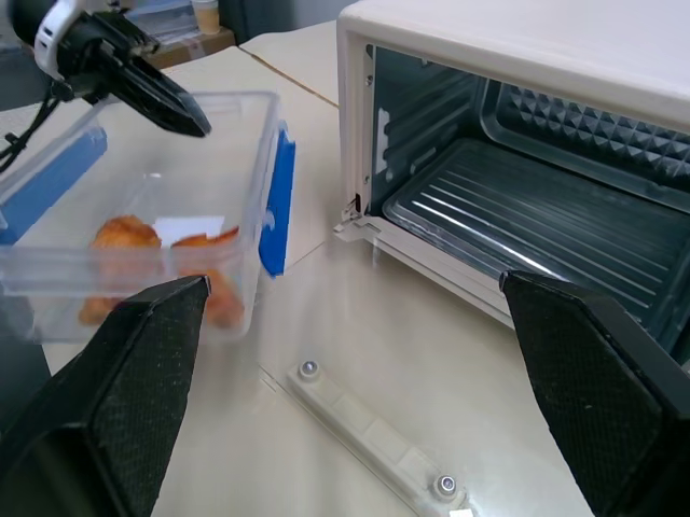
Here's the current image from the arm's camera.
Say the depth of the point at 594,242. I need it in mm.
About 326 mm.

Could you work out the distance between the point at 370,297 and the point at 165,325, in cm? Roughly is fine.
About 27 cm.

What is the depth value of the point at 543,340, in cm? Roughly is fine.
The point at 543,340 sits about 8 cm away.

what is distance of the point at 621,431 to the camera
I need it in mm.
Depth: 62 mm.

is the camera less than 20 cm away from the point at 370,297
no

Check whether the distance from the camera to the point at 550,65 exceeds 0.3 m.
no

